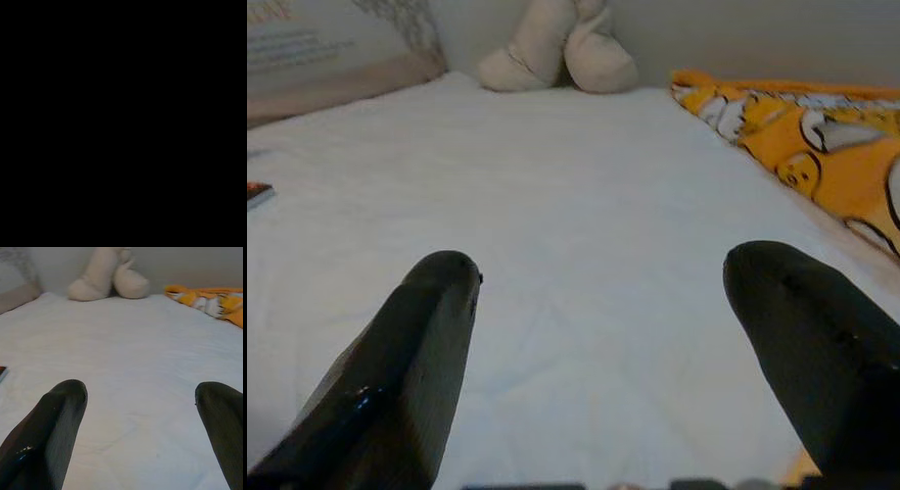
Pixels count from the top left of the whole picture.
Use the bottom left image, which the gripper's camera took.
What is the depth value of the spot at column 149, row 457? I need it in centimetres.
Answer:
29.8 centimetres
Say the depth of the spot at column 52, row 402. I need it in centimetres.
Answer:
7.5 centimetres
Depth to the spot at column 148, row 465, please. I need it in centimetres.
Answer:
28.8 centimetres
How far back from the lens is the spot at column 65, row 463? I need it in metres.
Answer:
0.081 metres
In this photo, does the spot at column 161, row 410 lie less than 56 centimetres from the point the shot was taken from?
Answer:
Yep
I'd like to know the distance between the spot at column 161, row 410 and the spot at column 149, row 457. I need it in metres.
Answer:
0.100 metres
